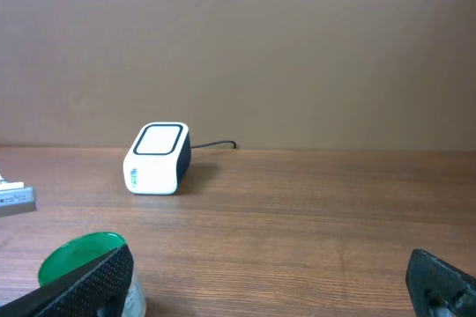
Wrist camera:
<question>Tell me how much farther the gripper must advance to line up with the small white scanner located at [158, 158]. I need it in metres.</question>
<answer>0.350</answer>
<question>Right or left: which way to slide the gripper toward the small white scanner located at [158, 158]?</question>
<answer>left</answer>
